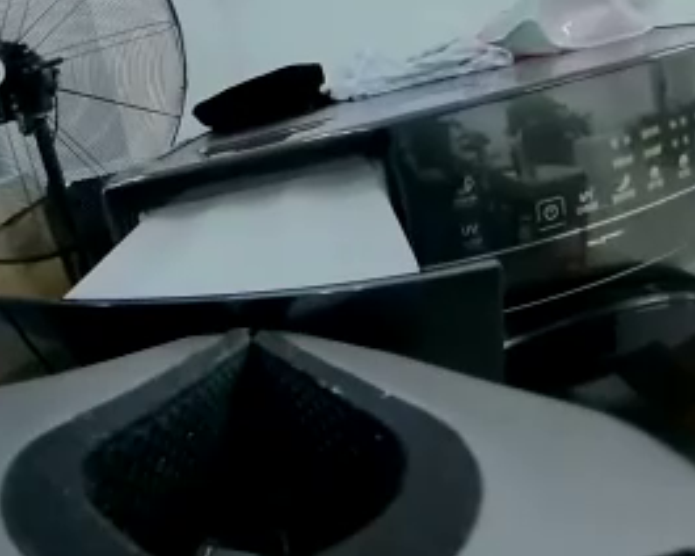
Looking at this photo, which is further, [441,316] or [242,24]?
[242,24]

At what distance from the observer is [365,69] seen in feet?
1.47

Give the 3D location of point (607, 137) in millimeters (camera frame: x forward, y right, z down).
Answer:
(227, 167, -76)

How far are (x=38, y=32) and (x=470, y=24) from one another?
3.557ft

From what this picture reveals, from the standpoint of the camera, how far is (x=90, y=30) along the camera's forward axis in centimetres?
63.2

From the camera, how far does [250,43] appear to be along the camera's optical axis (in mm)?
833

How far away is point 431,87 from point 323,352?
29.8 cm

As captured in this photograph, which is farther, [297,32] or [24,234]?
[24,234]

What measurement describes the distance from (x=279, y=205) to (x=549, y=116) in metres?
0.17

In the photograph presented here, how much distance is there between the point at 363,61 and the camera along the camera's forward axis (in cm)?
46.6

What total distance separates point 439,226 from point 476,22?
907 millimetres

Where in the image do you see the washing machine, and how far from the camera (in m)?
(594, 182), 0.238 m

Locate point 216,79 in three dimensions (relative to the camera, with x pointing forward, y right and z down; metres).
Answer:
(0.868, -0.322, -0.491)

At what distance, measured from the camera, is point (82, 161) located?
0.91 m

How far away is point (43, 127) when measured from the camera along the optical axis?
661mm

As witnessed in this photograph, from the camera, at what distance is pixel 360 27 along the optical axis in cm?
84.5

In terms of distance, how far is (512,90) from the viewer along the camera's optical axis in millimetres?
216

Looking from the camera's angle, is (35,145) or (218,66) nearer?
(35,145)
